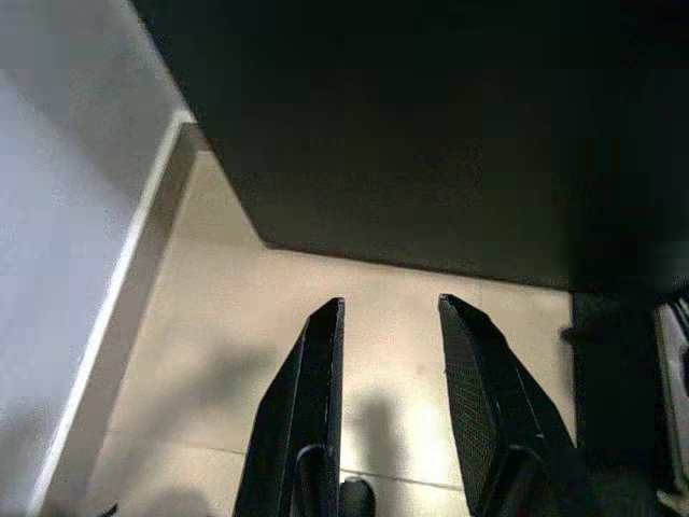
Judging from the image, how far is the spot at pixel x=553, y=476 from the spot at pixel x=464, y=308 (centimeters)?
4.0cm
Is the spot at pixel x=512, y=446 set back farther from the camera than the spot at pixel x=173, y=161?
no
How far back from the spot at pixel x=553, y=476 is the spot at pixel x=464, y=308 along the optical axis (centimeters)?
3.5cm
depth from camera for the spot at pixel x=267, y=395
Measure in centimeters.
7.7cm
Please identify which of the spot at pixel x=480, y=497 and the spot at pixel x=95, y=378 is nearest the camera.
the spot at pixel x=480, y=497
